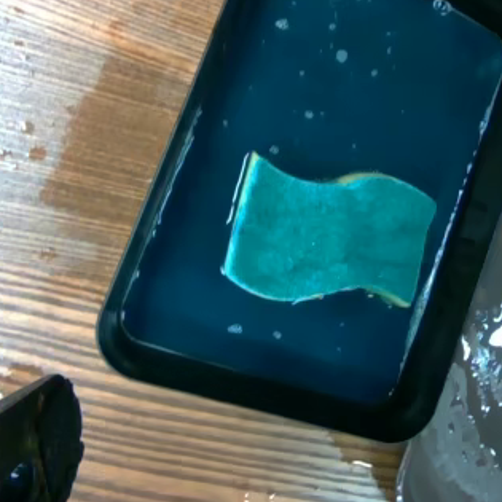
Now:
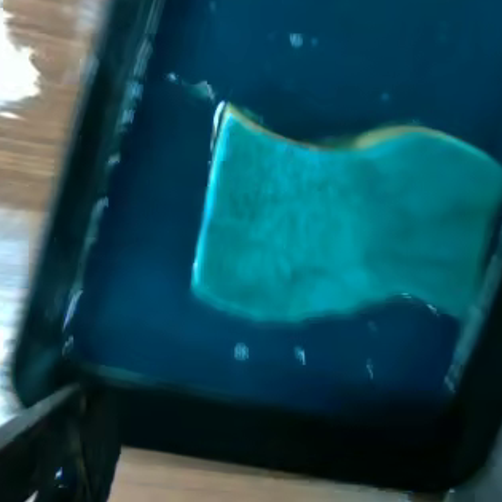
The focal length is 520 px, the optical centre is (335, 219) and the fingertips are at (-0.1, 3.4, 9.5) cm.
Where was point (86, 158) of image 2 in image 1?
[161, 180]
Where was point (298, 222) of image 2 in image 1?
[300, 231]
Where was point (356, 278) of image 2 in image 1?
[338, 271]
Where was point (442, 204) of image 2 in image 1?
[397, 223]
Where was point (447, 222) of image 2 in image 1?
[399, 236]
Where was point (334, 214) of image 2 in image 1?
[325, 225]
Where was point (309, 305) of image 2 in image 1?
[306, 288]
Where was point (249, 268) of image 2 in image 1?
[265, 261]
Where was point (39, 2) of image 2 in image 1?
[131, 80]
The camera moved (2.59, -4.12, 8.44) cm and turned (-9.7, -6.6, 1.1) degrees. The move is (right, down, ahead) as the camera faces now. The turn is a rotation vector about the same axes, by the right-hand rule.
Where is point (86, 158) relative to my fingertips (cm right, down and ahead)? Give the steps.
Match in image 1: (161, 180)
Lens distortion: small
Corrected for the turn = (161, 180) rotated by (9.7, 6.6, -1.1) degrees = (220, 95)
Disparity in x = 220 - 86 = 134 px
Pixels from centre = 220 - 335 = -115 px
Depth = (focal length * move right - pixels from centre * move ahead) / disparity = (520 * 2.59 - (-115) * 8.44) / 134 = (1346.8 - (-970.6)) / 134 = 2317.4 / 134 = 17.3 cm
Right of the camera = (x - centre x) * depth / focal length = (86 - 335) * 17.3 / 520 = -8.3 cm
Down from the camera = (y - centre y) * depth / focal length = (158 - 219) * 17.3 / 520 = -2.0 cm
From the fingertips = (right, down, depth) - fingertips = (-8.3, -2.0, 17.3) - (-0.1, 3.4, 9.5) = (-8.2, -5.4, 7.8) cm
Between the fingers? no
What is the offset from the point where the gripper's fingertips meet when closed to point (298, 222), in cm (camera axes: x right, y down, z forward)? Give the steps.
Match in image 1: (300, 231)
Lens distortion: small
Corrected for the turn = (300, 231) rotated by (9.7, 6.6, -1.1) degrees = (359, 142)
Disparity in y = 142 - 222 = -80 px
Pixels from centre = 142 - 219 = -77 px
Depth = (focal length * move down - pixels from centre * move ahead) / disparity = (520 * (-4.12) - (-77) * 8.44) / (-80) = (-2142.4 - (-649.88)) / (-80) = -1492.52 / (-80) = 18.7 cm
Right of the camera = (x - centre x) * depth / focal length = (298 - 335) * 18.7 / 520 = -1.3 cm
Down from the camera = (y - centre y) * depth / focal length = (222 - 219) * 18.7 / 520 = 0.1 cm
From the fingertips = (right, down, depth) - fingertips = (-1.3, 0.1, 18.7) - (-0.1, 3.4, 9.5) = (-1.2, -3.3, 9.2) cm
Between the fingers? no
